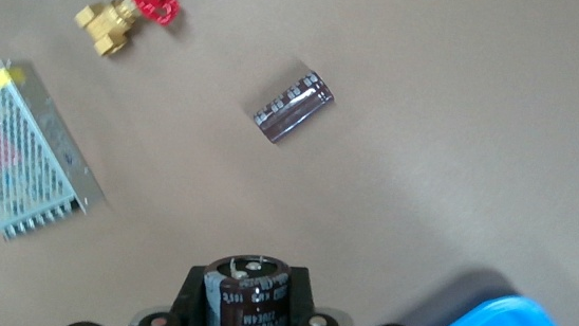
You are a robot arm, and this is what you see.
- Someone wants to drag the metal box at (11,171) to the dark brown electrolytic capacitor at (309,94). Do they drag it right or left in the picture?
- right
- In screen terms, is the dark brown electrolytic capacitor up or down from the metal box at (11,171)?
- up
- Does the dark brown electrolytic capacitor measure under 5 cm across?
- yes
